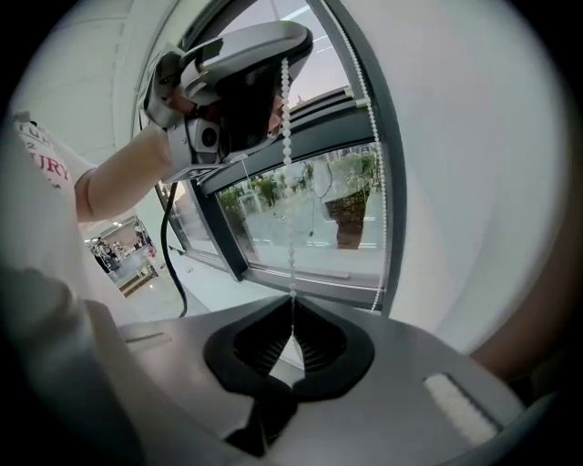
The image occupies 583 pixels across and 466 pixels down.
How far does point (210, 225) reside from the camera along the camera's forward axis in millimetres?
747

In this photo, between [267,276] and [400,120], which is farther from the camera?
[267,276]

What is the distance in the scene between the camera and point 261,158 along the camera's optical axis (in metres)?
0.407

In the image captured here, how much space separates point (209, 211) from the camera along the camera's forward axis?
0.722 m

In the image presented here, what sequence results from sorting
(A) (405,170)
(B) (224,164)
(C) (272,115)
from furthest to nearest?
(A) (405,170) > (B) (224,164) > (C) (272,115)

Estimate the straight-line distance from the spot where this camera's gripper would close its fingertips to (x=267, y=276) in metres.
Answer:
0.808

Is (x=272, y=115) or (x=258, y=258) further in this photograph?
(x=258, y=258)

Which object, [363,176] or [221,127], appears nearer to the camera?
[221,127]

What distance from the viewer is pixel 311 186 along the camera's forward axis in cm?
46.0

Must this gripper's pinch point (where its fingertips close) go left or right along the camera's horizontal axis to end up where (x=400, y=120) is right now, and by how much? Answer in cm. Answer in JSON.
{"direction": "right", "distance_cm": 20.7}

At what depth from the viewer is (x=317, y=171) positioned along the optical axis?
1.379 ft

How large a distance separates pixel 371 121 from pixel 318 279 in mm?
635

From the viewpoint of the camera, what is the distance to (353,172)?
37.4 centimetres

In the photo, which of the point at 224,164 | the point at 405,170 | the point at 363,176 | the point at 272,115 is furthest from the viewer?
the point at 363,176

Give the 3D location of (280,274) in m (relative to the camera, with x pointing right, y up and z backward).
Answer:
(-0.095, -0.282, -0.834)

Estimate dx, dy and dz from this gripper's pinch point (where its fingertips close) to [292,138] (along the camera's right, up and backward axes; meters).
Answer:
(0.000, 0.301, -0.229)

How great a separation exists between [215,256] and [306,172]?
1.325m

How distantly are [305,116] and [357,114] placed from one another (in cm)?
12.6

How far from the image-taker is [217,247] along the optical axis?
2.679 feet

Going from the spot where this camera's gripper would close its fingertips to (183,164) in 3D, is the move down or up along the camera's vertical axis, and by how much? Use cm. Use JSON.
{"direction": "up", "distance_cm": 11.5}

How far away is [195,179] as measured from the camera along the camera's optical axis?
62.8 centimetres

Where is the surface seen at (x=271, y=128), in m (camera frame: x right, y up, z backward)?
(-0.024, 0.102, -0.120)

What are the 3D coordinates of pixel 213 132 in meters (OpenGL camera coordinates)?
(-0.080, 0.095, -0.106)

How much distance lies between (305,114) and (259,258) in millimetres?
838

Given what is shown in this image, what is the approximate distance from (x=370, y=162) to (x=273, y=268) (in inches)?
30.99

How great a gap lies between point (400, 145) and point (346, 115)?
137 mm

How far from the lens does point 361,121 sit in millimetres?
244
